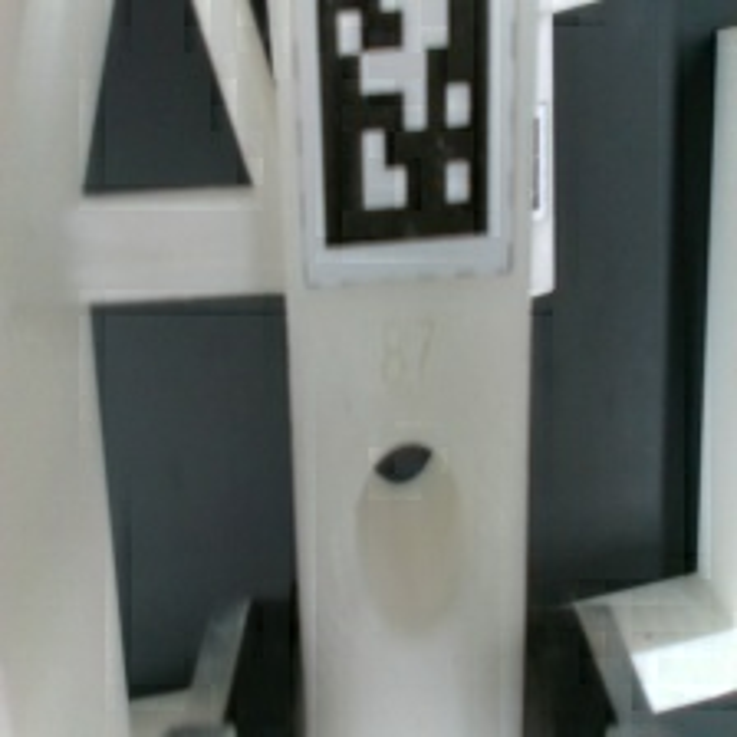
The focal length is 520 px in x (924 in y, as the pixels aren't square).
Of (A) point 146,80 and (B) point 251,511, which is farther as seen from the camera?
(B) point 251,511

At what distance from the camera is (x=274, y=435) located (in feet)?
0.827

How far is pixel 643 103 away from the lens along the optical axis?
233 millimetres

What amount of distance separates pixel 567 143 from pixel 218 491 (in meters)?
0.188

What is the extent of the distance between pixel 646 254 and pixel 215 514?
0.715 feet

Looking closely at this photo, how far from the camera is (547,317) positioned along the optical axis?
0.811 feet

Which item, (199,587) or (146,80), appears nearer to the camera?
(146,80)

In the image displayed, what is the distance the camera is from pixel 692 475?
26.2cm

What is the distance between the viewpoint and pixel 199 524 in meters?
0.257

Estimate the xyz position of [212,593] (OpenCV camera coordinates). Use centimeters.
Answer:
(-8.2, 6.6, 26.4)

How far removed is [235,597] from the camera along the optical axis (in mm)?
265

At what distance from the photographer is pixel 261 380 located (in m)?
0.247

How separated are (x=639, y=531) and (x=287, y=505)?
179 mm

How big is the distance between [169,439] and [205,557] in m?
0.038

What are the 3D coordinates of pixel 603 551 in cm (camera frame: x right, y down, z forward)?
(11.8, 5.4, 26.8)

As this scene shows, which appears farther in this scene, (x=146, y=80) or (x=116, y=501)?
(x=116, y=501)

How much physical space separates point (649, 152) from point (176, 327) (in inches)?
8.71

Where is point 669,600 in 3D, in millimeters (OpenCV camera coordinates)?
(143, 65, 252)

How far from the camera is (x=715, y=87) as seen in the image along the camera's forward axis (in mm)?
233

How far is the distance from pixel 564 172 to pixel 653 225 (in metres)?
0.045

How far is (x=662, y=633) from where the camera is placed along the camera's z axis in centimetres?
23.9
